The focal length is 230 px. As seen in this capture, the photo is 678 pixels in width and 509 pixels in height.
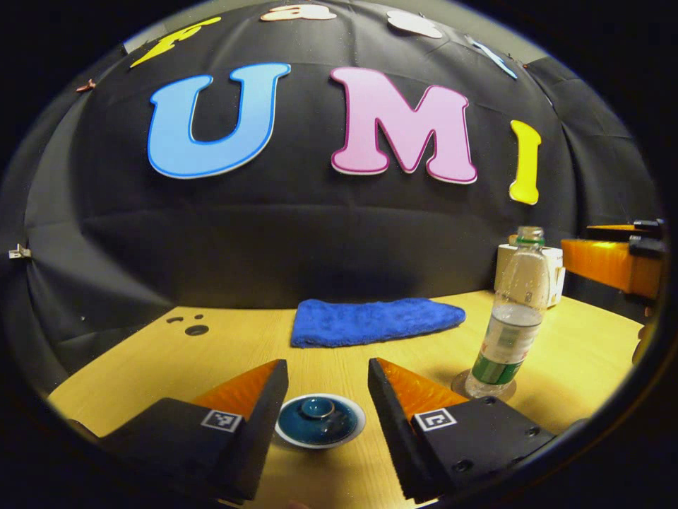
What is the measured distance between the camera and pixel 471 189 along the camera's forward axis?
1.490 ft

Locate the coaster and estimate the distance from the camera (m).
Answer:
(460, 385), 0.210 m

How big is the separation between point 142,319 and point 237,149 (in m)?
0.580

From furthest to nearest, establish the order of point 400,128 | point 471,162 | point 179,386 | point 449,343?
point 471,162 → point 400,128 → point 449,343 → point 179,386

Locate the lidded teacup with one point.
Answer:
(319, 420)

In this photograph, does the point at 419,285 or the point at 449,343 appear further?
the point at 419,285

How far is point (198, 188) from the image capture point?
36.9cm

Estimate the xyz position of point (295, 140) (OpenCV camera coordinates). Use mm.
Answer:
(-80, -254, 380)

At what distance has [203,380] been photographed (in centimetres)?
23.2

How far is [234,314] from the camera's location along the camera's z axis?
496mm

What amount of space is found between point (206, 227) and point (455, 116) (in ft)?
2.118

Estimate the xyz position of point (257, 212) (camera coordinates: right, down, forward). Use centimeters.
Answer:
(-16.0, -9.5, 41.3)

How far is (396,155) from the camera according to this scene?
1.345 ft

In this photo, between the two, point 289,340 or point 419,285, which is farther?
point 419,285

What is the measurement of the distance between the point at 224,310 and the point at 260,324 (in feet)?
0.447

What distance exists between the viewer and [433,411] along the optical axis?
73 mm

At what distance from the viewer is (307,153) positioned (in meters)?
0.392

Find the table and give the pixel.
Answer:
(575, 353)

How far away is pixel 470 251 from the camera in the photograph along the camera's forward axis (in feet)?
1.711

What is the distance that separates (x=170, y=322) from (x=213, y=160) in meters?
0.442
